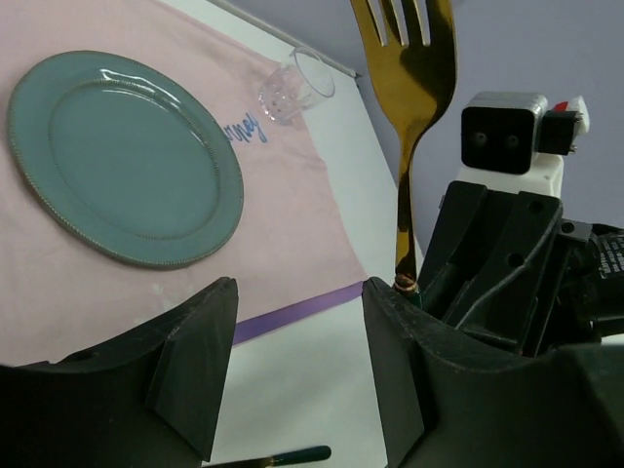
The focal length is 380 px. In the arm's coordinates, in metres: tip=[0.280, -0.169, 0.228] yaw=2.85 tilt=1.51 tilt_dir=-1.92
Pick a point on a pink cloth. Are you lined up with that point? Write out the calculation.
Pink cloth: pixel (292, 234)
Spot straight below the gripper: (94, 379)
Gap right in the image ≈ 0.186 m
Gap up in the image ≈ 0.219 m
Image right, in the arm's axes = (cos(yaw), sin(yaw)) = (cos(2.85), sin(2.85)) = (-0.958, 0.287)
Image up, in the arm's axes = (-sin(yaw), cos(yaw)) = (-0.287, -0.958)
Move = gap right × image right + gap up × image up = 0.186 × (-0.958, 0.287) + 0.219 × (-0.287, -0.958) = (-0.241, -0.156) m
New position = tip + move = (0.280, -0.169) + (-0.241, -0.156) = (0.039, -0.325) m
Distance to move = √((-0.241)² + (-0.156)²) = 0.287 m
Lined up (within 0.02 m)? 0.287 ≥ 0.02, so no
